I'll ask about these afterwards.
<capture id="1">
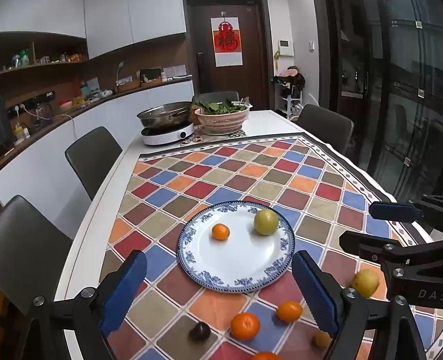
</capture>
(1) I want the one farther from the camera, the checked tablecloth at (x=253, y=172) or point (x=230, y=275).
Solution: The more distant is the checked tablecloth at (x=253, y=172).
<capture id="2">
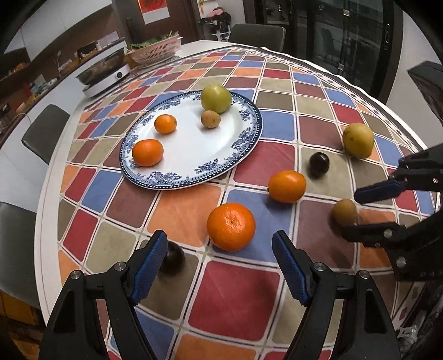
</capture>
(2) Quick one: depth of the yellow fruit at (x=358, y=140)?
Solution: The yellow fruit at (x=358, y=140) sits about 0.151 m away.
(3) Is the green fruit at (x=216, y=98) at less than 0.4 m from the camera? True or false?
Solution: True.
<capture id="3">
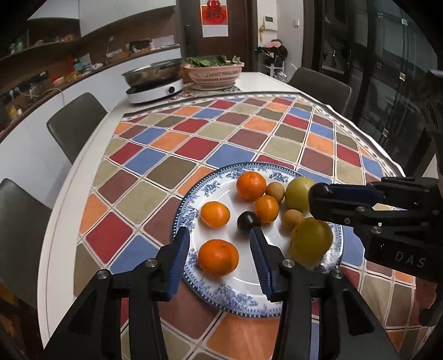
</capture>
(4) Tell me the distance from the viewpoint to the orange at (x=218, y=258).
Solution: The orange at (x=218, y=258) sits about 0.150 m away.
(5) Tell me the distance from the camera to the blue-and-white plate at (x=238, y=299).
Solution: It's 0.141 m away.
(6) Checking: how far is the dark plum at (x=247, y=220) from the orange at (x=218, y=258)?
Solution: I get 0.055 m.
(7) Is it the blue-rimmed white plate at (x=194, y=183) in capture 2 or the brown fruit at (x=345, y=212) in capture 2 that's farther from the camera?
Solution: It would be the blue-rimmed white plate.
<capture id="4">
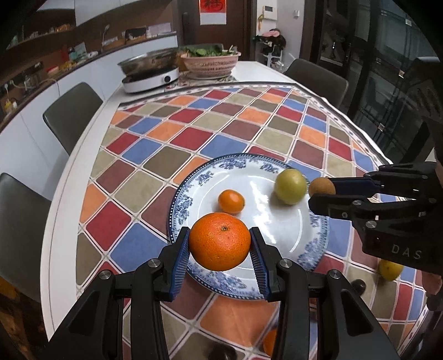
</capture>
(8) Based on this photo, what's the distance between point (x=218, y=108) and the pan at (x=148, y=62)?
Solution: I'd say 0.352 m.
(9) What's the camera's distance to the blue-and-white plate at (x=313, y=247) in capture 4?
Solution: It's about 0.183 m away.
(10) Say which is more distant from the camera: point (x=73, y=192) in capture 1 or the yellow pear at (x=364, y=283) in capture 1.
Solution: That would be point (x=73, y=192) in capture 1.
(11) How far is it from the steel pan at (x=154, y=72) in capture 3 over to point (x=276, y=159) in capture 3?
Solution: That's roughly 0.528 m.
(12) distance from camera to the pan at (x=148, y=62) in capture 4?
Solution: Around 0.450 m.
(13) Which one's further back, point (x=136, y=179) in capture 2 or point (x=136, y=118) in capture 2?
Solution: point (x=136, y=118) in capture 2
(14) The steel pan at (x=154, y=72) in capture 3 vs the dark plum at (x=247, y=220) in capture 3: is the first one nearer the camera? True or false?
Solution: False.
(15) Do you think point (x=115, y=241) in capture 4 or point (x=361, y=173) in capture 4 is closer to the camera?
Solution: Pretty sure it's point (x=115, y=241) in capture 4.
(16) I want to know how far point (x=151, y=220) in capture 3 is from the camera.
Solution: Depth: 0.220 m.
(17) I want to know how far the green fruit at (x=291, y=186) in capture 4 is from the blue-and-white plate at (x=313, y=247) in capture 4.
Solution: They're about 0.084 m apart.
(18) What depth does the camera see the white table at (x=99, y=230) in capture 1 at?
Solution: It's roughly 0.410 m from the lens.
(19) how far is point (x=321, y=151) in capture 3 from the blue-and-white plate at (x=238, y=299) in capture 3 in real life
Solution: Roughly 0.317 m.
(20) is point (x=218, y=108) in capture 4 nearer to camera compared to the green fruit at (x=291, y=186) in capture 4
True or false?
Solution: False.
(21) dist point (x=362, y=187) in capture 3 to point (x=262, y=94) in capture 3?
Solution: 0.571 m or so.
